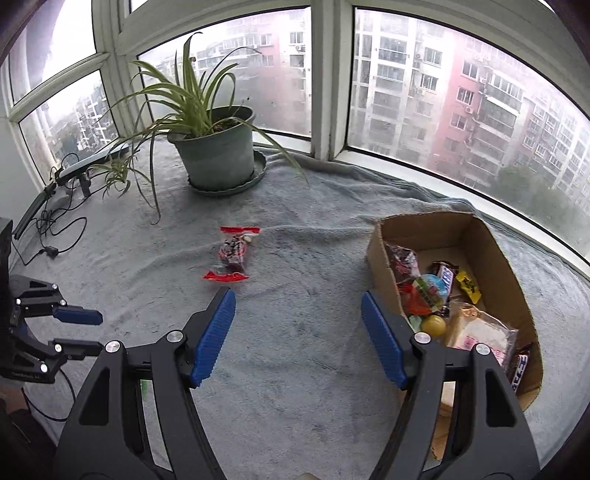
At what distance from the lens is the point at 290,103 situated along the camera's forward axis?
40.3cm

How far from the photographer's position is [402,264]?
0.719ft

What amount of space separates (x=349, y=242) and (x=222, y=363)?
21.1 cm

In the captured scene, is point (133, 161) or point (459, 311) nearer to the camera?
point (459, 311)

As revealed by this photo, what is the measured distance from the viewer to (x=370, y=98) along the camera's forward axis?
329 millimetres

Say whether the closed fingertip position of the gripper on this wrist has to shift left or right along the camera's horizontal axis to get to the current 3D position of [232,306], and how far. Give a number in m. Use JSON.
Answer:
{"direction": "left", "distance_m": 0.033}

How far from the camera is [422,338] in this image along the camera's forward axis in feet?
0.23

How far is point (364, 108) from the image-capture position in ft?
1.14

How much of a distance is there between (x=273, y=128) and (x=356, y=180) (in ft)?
0.74

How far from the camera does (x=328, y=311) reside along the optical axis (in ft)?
0.76

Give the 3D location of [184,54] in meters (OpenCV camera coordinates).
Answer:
(-0.185, -0.297, 0.254)

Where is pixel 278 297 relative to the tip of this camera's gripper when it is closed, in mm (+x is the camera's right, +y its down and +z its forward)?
(-21, 33, 114)

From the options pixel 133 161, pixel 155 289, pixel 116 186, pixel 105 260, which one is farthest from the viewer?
pixel 133 161

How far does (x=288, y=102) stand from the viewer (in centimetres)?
40.4

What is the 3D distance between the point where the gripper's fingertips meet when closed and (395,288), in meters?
0.10

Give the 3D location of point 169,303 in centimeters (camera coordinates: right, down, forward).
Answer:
(-15.4, 8.4, 23.5)

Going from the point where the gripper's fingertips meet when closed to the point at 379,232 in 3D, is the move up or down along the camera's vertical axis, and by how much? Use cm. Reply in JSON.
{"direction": "up", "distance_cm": 3.8}

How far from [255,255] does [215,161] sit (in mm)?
154

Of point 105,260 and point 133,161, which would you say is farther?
point 133,161

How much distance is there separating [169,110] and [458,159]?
0.79 meters

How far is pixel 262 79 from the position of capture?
38.6 centimetres

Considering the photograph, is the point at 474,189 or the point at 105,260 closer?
the point at 105,260

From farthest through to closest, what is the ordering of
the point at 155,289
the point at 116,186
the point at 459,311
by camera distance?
the point at 116,186 > the point at 155,289 > the point at 459,311

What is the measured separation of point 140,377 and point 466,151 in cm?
47.4

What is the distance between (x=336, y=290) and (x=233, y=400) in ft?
0.53

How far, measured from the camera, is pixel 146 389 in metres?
0.16

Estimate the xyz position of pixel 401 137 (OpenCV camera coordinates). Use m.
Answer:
(0.189, -0.172, 0.351)
